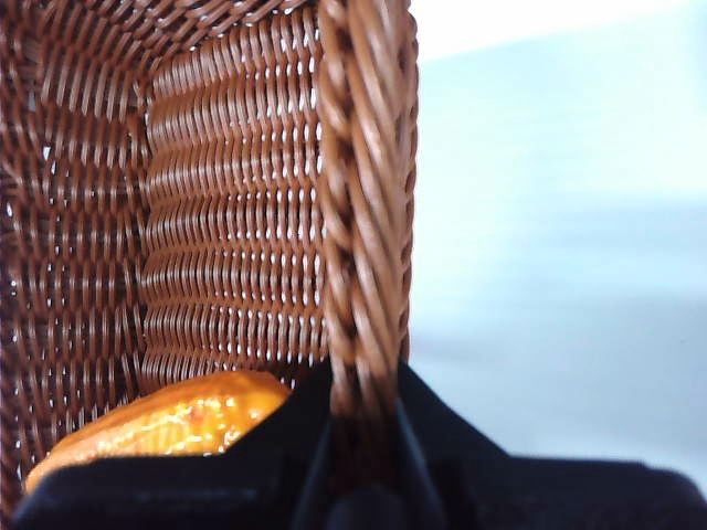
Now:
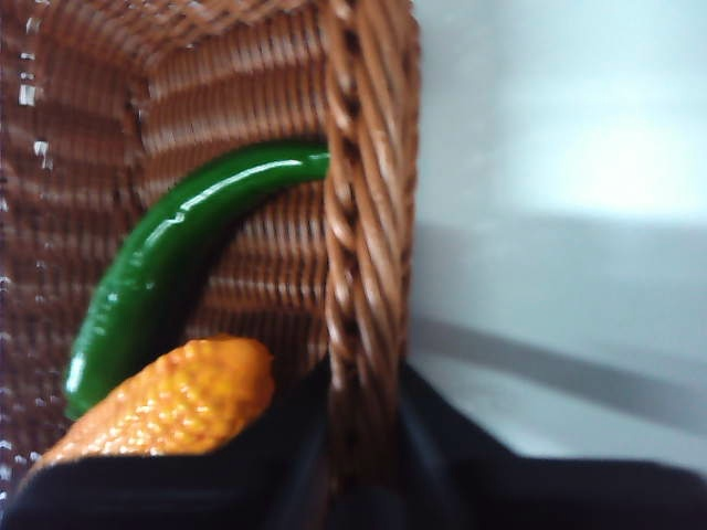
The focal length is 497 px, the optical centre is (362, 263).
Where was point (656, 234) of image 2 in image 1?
[453, 337]
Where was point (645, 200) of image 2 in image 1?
[449, 321]
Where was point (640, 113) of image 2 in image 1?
[449, 283]
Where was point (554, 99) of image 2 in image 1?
[416, 274]
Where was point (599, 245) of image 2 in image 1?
[431, 341]
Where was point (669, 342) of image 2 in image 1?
[457, 387]
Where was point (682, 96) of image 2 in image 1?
[464, 278]
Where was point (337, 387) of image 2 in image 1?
on the gripper
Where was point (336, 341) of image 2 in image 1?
moved
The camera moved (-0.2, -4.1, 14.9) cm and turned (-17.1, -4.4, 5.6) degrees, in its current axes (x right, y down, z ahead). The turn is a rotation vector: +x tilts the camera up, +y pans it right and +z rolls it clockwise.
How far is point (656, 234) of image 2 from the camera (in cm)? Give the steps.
Match in image 1: (453, 337)
Lens distortion: small
Corrected for the turn = (453, 337) rotated by (17.1, 4.4, -5.6) degrees = (493, 176)
Disparity in x = 493 − 656 = -163 px
Pixels from centre = 493 − 362 = 131 px
Depth = (focal length × move right − pixels from centre × move ahead) / disparity = (497 × (-0.2) − 131 × 14.9) / (-163) = (-99.4 − 1951.9) / (-163) = -2051.3 / (-163) = 12.6 cm
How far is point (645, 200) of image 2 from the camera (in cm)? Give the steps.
Match in image 1: (449, 321)
Lens distortion: small
Corrected for the turn = (449, 321) rotated by (17.1, 4.4, -5.6) degrees = (489, 160)
Disparity in x = 489 − 645 = -156 px
Pixels from centre = 489 − 362 = 127 px
Depth = (focal length × move right − pixels from centre × move ahead) / disparity = (497 × (-0.2) − 127 × 14.9) / (-156) = (-99.4 − 1892.3) / (-156) = -1991.7 / (-156) = 12.8 cm
